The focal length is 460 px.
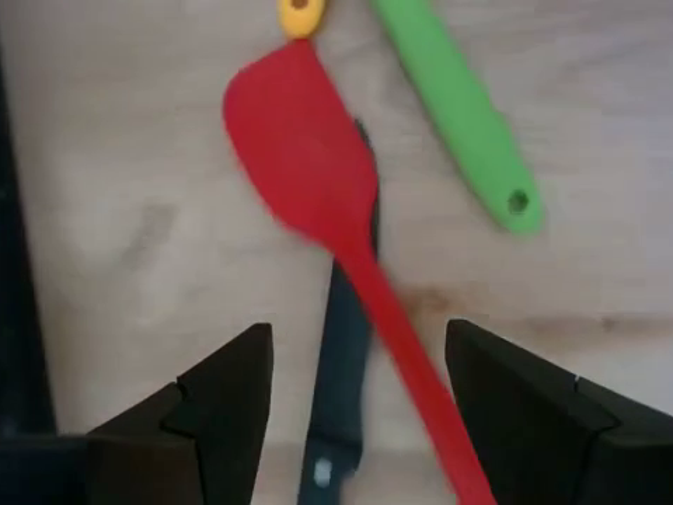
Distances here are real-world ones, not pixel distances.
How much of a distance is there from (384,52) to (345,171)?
0.131ft

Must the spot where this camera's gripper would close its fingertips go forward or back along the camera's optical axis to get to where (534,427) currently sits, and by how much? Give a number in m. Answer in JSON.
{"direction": "back", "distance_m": 0.039}

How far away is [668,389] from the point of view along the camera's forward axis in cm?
14.6

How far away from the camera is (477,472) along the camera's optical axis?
0.507 feet

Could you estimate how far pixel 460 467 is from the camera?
0.155 meters

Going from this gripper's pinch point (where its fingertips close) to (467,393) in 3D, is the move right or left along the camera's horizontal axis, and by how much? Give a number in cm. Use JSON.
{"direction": "right", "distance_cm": 2.3}

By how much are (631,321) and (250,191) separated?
132 millimetres

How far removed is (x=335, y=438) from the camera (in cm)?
16.6

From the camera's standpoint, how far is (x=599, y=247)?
144 millimetres

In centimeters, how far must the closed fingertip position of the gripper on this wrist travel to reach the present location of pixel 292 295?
6.0

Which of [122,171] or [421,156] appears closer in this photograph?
[421,156]

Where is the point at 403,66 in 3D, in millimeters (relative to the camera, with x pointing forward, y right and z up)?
(147, 21, 60)

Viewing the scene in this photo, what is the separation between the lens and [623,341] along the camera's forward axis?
0.147m

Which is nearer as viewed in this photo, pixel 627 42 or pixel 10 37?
pixel 627 42

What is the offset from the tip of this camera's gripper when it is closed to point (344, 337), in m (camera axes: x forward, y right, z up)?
(0.051, -0.002, -0.010)

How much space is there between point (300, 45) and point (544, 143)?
0.084 meters

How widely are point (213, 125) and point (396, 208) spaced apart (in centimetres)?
7.2

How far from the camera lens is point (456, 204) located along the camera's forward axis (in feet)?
0.494

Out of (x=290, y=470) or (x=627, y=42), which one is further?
(x=290, y=470)

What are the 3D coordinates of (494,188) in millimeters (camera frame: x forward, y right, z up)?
(143, 49, 20)

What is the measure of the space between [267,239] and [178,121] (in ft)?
0.179

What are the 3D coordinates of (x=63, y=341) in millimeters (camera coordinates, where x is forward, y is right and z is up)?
(188, -117, -38)

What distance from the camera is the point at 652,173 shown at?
13.9cm

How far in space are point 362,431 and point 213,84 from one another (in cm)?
13.7

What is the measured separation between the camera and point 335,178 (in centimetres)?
15.3
